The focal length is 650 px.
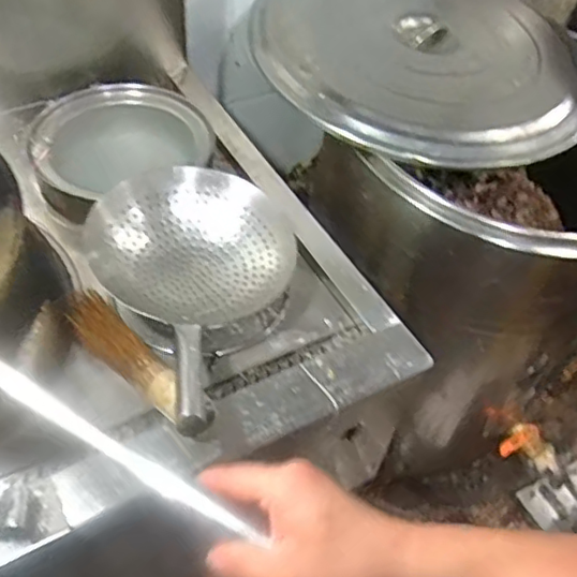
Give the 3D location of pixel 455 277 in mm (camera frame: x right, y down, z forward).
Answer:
(266, -15, 1052)

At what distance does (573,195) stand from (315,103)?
827 mm

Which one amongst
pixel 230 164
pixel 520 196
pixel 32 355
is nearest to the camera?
pixel 32 355

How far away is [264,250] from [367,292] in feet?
0.566

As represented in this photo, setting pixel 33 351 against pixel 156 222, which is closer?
pixel 33 351

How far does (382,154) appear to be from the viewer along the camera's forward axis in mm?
1020

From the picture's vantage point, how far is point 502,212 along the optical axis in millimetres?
1515

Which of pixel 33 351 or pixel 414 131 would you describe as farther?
pixel 414 131

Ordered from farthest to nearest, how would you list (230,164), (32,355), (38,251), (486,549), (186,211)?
(230,164) → (186,211) → (38,251) → (32,355) → (486,549)

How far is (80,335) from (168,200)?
0.892 ft

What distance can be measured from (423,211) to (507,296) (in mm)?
198

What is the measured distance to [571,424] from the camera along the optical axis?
71.45 inches

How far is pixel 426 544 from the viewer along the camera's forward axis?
0.344 m

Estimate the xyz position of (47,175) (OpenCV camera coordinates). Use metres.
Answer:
(-0.391, -0.180, 1.062)

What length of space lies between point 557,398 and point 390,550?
5.531ft

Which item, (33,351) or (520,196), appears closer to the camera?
(33,351)

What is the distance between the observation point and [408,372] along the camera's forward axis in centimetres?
89.8

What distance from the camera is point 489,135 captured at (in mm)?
1080

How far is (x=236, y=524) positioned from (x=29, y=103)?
3.539 ft

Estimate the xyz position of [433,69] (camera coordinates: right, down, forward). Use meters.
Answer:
(0.249, -0.372, 1.173)

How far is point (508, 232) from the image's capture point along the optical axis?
97.4 cm

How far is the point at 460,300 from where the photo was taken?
109.2cm

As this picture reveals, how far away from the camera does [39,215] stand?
1136 millimetres
